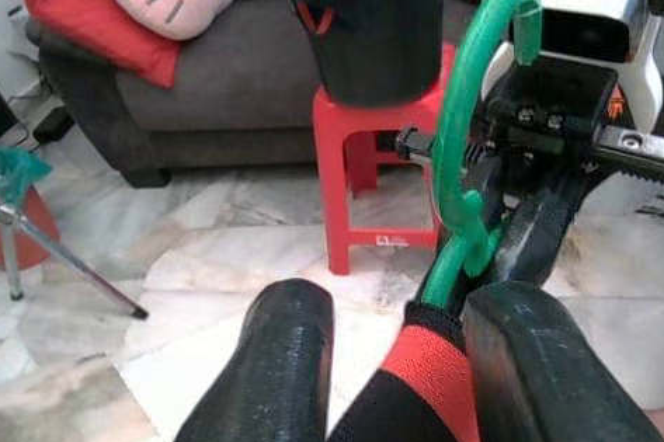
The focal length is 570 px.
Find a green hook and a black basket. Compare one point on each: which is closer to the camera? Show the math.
Green hook: at (470, 249), depth ≈ 14.9 cm
Black basket: at (376, 45), depth ≈ 96.5 cm
Comparison: 14.9 < 96.5
Closer: green hook
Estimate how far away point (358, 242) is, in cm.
127.0
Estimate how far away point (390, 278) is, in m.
1.299
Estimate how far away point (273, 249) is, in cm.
140.4
